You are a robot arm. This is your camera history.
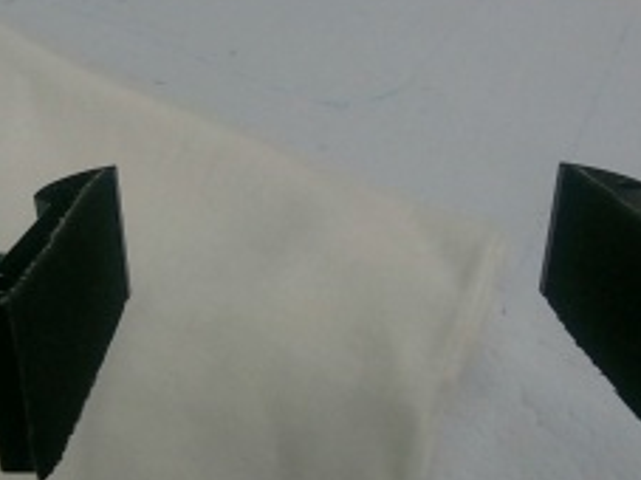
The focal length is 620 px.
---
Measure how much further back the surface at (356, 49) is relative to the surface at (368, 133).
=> 4.2 centimeters
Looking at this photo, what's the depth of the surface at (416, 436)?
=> 15.6 centimeters
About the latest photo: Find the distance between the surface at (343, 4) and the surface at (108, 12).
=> 11.7 centimeters
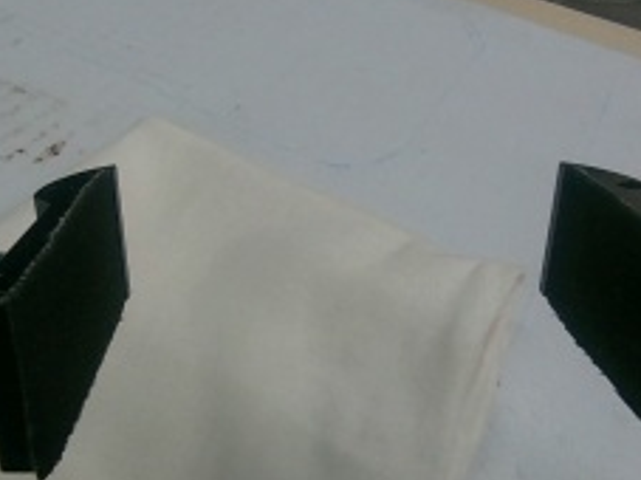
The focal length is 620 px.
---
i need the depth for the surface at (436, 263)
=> 22.8 centimeters
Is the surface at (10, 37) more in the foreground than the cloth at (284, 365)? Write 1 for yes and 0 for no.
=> 0
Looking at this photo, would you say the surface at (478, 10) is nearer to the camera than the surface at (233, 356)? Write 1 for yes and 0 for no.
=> 0
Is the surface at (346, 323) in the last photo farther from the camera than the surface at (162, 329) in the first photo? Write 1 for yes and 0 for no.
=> 1
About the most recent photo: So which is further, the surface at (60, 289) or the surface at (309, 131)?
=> the surface at (309, 131)
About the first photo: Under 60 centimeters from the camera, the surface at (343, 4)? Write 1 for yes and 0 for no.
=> 1
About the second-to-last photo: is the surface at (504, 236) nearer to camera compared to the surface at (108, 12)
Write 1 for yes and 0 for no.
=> 1
